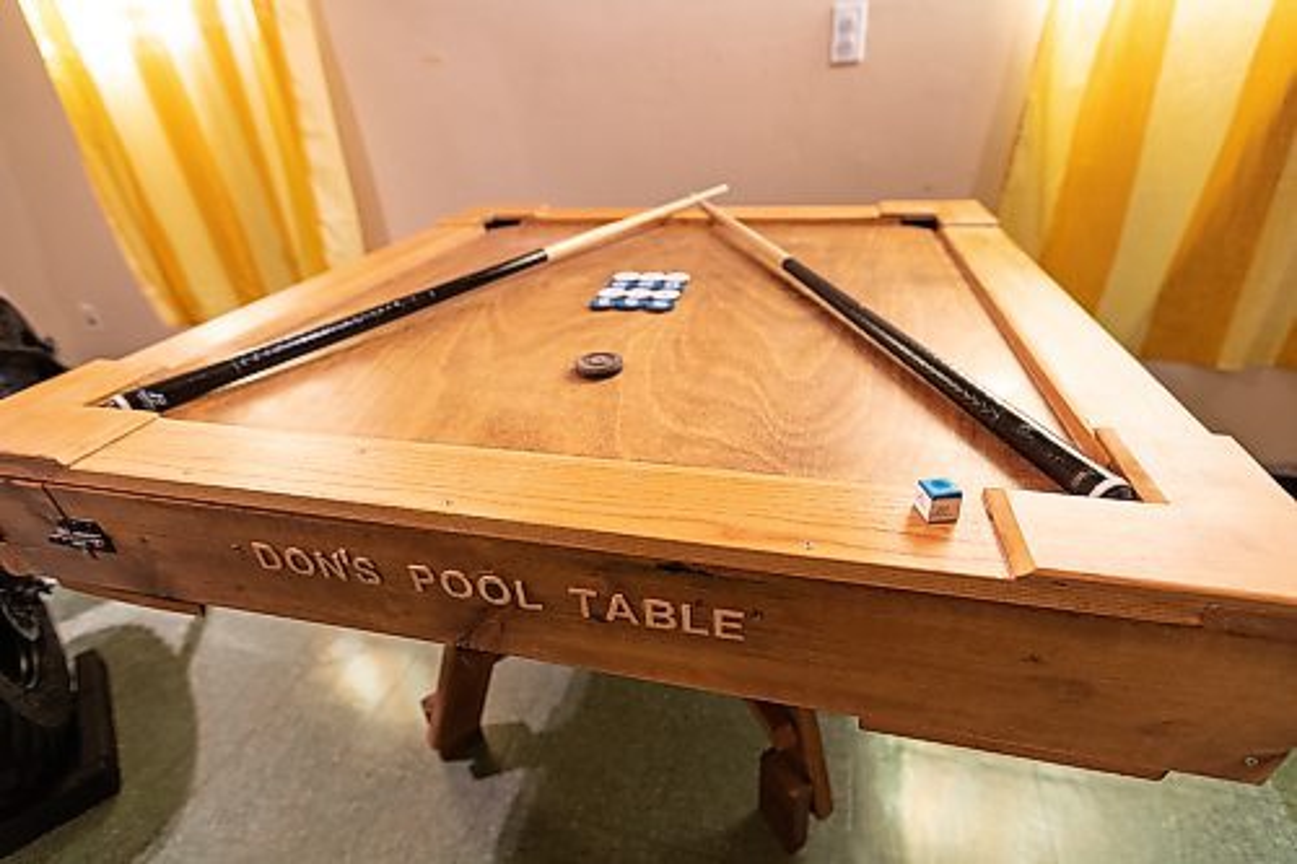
Input: distance camera the table leg at pixel [792, 771]
Give it in centimetres. Just the number.
Output: 97.4
Input: Is the stack of playing discs at pixel [642, 291] set back farther from the camera than the spot at [704, 644]? Return a boolean.
Output: true
Input: Work out how far the spot at [564, 636] is from the camera's viewpoint. Give it in centimetres. Just the number.
Output: 61.7
Input: Compute the depth of the spot at [1106, 281] in camera coordinates. Give it in centimetres. Just the number.
Output: 136.6
